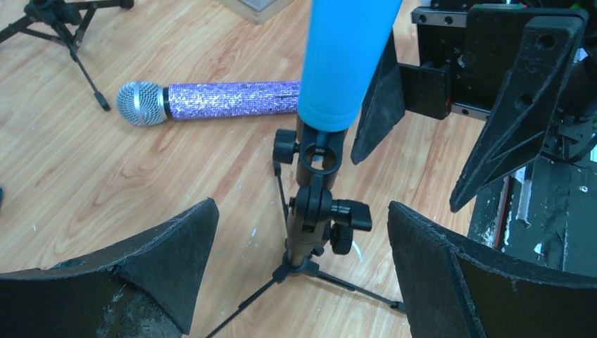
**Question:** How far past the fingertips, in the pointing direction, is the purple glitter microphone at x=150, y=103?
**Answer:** 18.4 centimetres

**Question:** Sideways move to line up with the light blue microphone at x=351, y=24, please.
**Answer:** right 1.9 centimetres

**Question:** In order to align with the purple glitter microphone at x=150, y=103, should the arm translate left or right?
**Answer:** left

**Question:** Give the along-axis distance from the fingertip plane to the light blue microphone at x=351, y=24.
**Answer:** 3.4 centimetres

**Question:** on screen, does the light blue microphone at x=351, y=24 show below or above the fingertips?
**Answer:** above

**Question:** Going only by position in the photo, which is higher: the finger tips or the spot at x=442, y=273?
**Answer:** the finger tips

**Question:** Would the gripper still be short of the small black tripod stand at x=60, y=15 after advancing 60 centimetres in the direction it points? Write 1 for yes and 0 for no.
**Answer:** 0

